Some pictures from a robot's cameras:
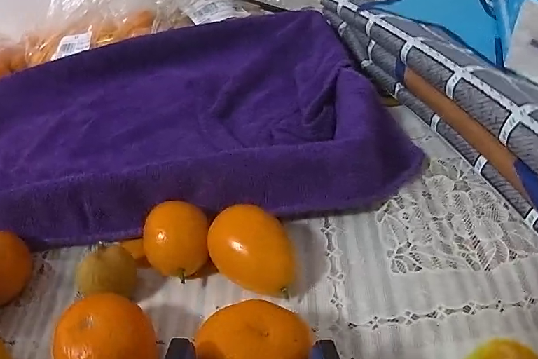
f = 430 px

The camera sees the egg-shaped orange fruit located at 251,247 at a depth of 17 centimeters.
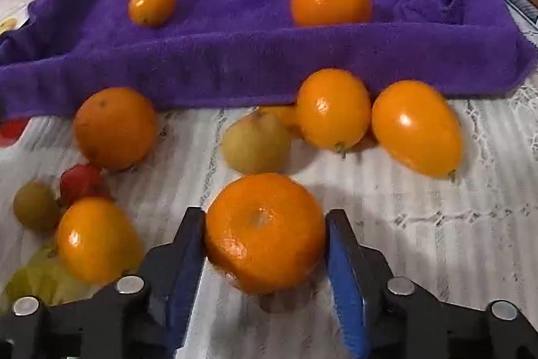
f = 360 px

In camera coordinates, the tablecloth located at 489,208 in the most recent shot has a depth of 12 centimeters.
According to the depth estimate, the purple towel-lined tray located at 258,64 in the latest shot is 15 centimeters from the camera.
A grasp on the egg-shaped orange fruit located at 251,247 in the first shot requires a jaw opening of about 4 centimeters.
